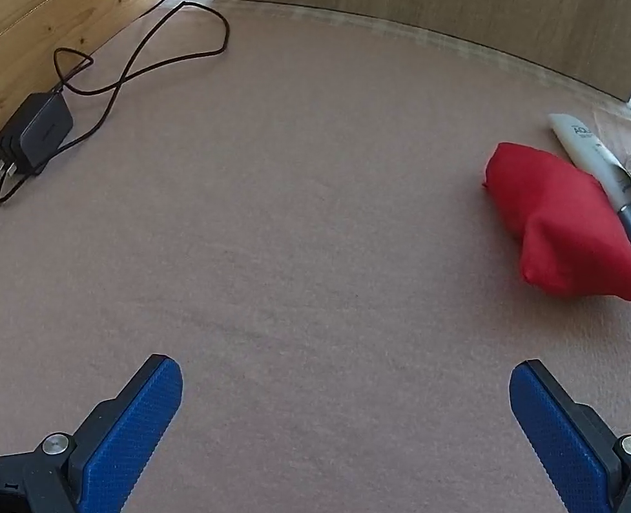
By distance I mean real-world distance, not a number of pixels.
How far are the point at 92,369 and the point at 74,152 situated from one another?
0.618 ft

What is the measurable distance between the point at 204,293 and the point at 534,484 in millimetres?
212

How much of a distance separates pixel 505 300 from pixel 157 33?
44.4 centimetres

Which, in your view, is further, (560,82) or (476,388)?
(560,82)

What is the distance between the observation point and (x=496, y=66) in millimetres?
365

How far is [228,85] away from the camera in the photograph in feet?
1.068

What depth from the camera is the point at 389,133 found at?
29.5 centimetres

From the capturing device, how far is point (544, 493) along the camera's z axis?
159 millimetres

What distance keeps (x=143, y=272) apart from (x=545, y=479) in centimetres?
25.9

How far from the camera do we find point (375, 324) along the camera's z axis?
21.3cm

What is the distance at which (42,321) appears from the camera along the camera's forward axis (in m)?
0.205

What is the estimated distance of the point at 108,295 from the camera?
217mm

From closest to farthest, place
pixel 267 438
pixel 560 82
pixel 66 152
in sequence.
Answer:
pixel 267 438 < pixel 66 152 < pixel 560 82

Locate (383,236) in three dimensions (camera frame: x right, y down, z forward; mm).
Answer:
(42, -13, 244)

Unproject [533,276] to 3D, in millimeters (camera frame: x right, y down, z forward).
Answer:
(115, 12, 188)

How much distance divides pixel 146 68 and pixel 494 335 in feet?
1.166

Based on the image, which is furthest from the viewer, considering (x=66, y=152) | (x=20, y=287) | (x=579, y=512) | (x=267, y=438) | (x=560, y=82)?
(x=560, y=82)

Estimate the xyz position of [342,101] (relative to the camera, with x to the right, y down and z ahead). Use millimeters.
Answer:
(21, -129, 314)

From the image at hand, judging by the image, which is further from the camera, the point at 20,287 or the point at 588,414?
the point at 20,287

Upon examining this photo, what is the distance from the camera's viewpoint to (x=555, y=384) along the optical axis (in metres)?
0.085

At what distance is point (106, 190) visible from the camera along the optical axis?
0.259 m

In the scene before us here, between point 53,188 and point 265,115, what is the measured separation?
182 mm

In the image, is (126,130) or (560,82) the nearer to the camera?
(126,130)
